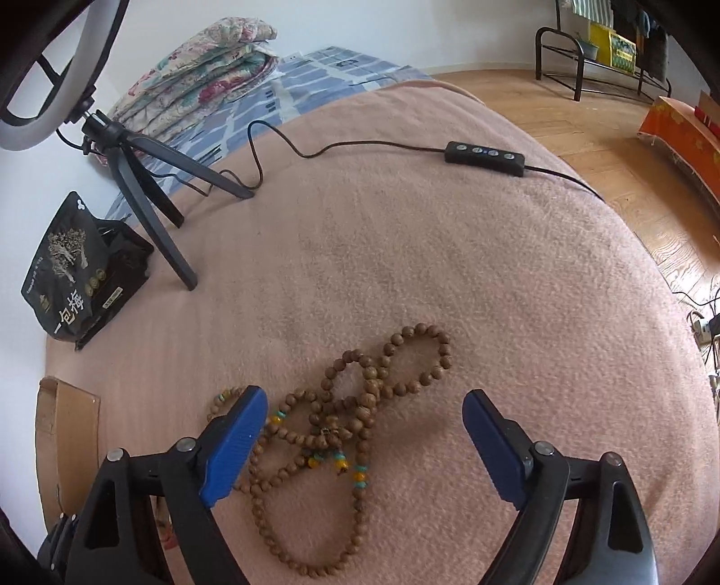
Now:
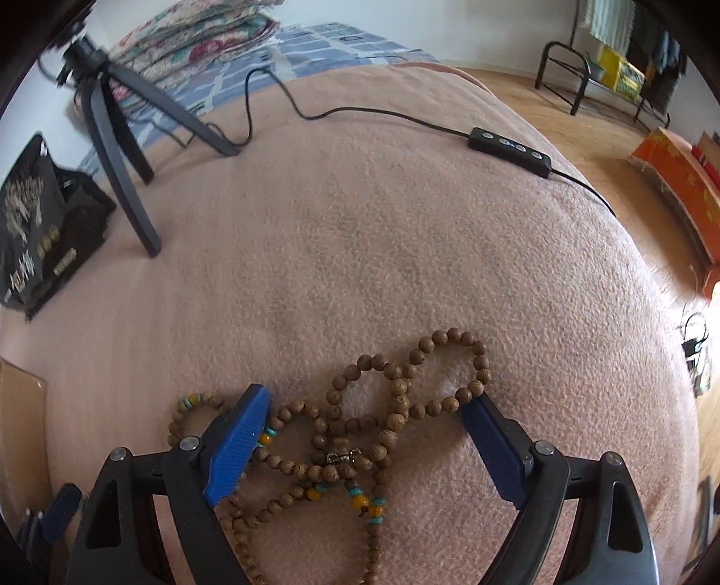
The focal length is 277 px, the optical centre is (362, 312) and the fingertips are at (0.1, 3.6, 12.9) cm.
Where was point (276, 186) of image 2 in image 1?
[283, 222]
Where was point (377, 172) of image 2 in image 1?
[363, 201]
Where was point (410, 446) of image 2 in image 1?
[387, 422]
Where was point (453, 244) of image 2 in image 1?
[423, 254]
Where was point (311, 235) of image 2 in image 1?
[312, 261]
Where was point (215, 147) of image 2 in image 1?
[232, 193]
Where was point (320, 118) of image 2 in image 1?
[317, 156]
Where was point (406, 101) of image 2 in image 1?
[391, 127]
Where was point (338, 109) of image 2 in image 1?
[331, 145]
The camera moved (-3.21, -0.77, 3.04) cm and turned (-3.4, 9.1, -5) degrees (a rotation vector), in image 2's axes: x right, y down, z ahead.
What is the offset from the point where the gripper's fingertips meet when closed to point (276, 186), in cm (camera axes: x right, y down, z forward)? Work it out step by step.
In image 1: (283, 222)
Lens distortion: too large to triangulate
Depth ≈ 16.8 cm
Right of the camera ≈ -5.9 cm
Down from the camera ≈ -8.6 cm
Offset = (right, down, depth) − fingertips = (-5.9, -8.6, 16.8) − (0.1, 3.6, 12.9) = (-6.0, -12.2, 3.9) cm
Would the fingertips close on that exact spot? no
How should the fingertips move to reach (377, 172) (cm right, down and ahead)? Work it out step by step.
In image 1: (363, 201)
Lens distortion: small
Without the rotation = (363, 201) rotated by (3.4, -9.1, 5) degrees = (329, 179)
Parallax in x = 329 − 377 = -48 px
Pixels from centre = 329 − 362 = -33 px
Depth = (focal length × move right − pixels from centre × move ahead) / parallax = (277 × (-3.21) − (-33) × 3.04) / (-48) = (-889.17 − (-100.32)) / (-48) = -788.85 / (-48) = 16.4 cm
Right of the camera ≈ 1.0 cm
Down from the camera ≈ -9.1 cm
Offset = (right, down, depth) − fingertips = (1.0, -9.1, 16.4) − (0.1, 3.6, 12.9) = (0.9, -12.7, 3.5) cm
Would the fingertips close on that exact spot? no
